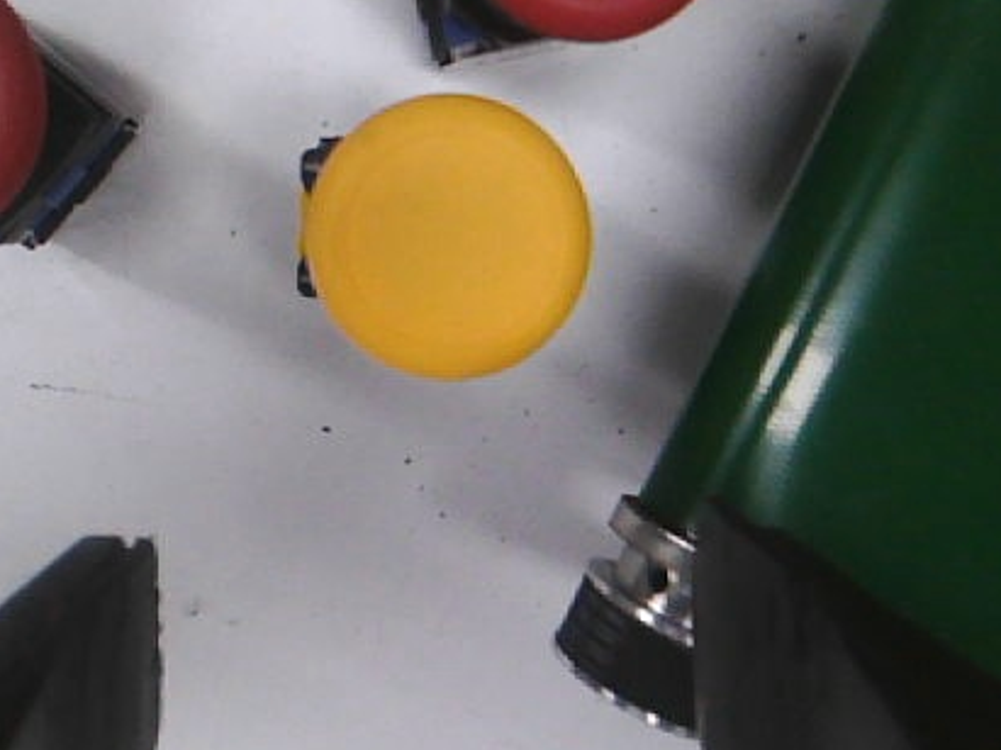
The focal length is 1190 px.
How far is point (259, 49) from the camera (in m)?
0.225
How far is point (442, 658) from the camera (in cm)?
24.2
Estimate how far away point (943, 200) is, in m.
0.168
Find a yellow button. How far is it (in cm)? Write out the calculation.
Location: (449, 227)
Endpoints: (370, 118), (527, 353)
Span in pixels = sqrt((527 - 370)^2 + (353 - 118)^2) = 283 px
Actual span: about 3.8 cm
Distance from the camera = focal length * actual span / span in pixels = 1190 * 3.8 / 283 = 16.0 cm
